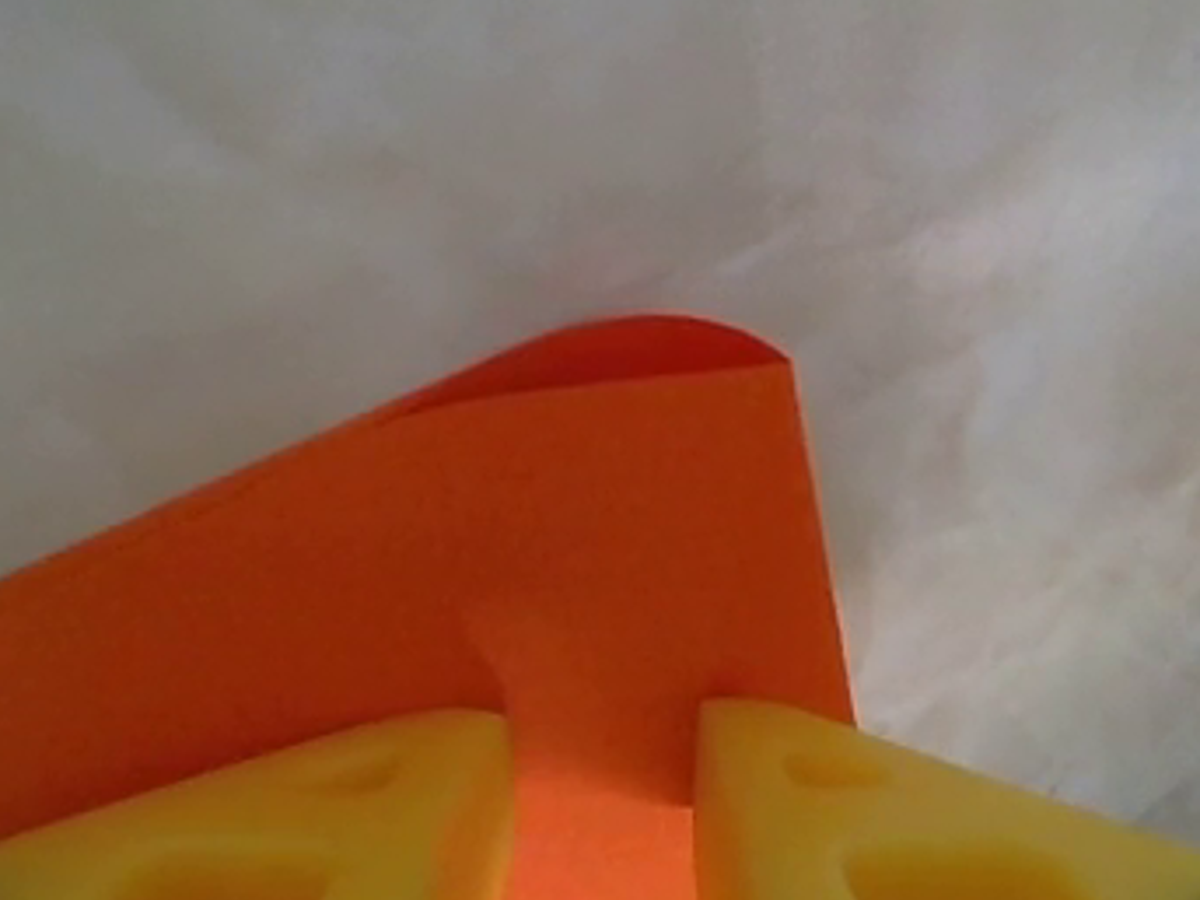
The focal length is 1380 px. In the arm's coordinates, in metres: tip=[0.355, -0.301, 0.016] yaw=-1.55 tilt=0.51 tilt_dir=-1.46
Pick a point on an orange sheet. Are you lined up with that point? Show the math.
Orange sheet: at (533, 562)
Going straight down, the gripper lands at: (587, 759)
Gap right in the image: about -0.005 m
Gap up in the image: about 0.018 m
Image right, in the arm's axes = (cos(yaw), sin(yaw)) = (cos(-1.55), sin(-1.55)) = (0.021, -1.000)
Image up, in the arm's axes = (-sin(yaw), cos(yaw)) = (1.000, 0.021)
Move = gap right * image right + gap up * image up = -0.005 * (0.021, -1.000) + 0.018 * (1.000, 0.021) = (0.018, 0.005) m
Goal = tip + move = (0.355, -0.301) + (0.018, 0.005) = (0.373, -0.296) m
Length of the move = sqrt(0.018^2 + 0.005^2) = 0.019 m
Lined up (within 0.02 m)? 0.019 < 0.02, so yes
